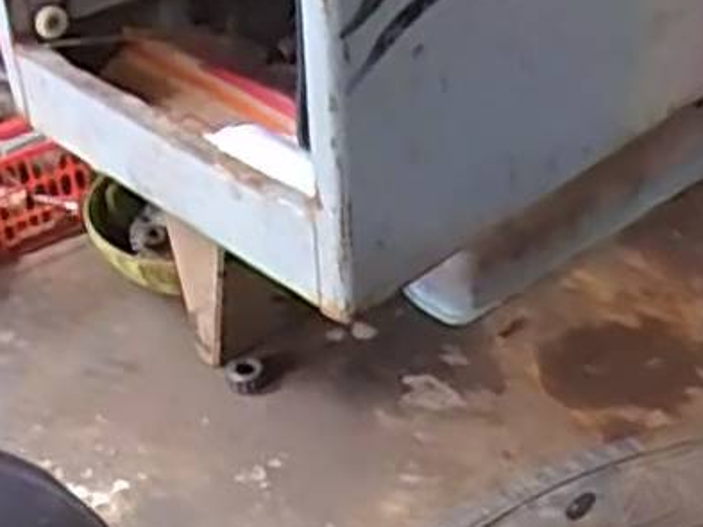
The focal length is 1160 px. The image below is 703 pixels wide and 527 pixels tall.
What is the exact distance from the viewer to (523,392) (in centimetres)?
97.1

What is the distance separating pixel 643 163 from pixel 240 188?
0.552 meters

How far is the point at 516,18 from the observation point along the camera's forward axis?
2.527 ft

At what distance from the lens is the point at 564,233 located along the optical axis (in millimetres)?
1113

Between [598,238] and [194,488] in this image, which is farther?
[598,238]

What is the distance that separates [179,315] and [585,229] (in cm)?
39.8

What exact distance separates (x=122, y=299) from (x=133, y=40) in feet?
0.763

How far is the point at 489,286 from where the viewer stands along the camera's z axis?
1.054 metres

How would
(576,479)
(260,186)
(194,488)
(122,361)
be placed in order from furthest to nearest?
(122,361)
(194,488)
(260,186)
(576,479)

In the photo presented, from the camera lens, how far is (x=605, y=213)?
1.153 metres

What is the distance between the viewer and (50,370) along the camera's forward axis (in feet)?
3.272

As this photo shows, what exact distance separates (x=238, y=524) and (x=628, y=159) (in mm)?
575

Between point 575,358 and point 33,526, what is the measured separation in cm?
72.6

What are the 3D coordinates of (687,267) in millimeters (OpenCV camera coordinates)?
(332, 3, 1115)

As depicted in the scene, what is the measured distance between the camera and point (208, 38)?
1.088 meters

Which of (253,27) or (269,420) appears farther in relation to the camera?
(253,27)

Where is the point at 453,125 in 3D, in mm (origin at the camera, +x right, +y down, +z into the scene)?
(69, -92, 775)

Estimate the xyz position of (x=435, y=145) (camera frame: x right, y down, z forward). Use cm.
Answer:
(5.7, -7.9, 77.1)

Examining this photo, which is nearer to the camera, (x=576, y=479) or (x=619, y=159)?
(x=576, y=479)

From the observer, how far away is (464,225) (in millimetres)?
824

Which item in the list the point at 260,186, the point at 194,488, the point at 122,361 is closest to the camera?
the point at 260,186

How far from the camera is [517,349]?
1.017m

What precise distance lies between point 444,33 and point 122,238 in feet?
1.616
